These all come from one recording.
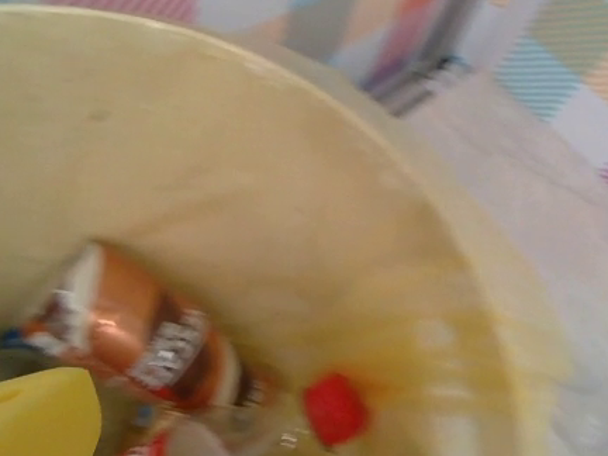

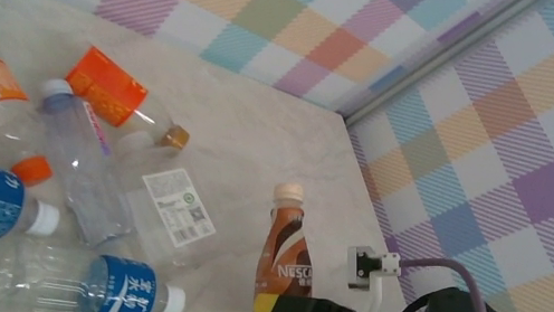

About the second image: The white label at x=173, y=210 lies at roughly 47.0cm from the camera.
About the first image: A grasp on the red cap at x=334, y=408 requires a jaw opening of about 2.5cm.
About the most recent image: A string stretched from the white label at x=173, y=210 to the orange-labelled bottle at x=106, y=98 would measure 14.4cm.
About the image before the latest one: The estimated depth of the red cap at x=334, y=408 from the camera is 24.6cm.
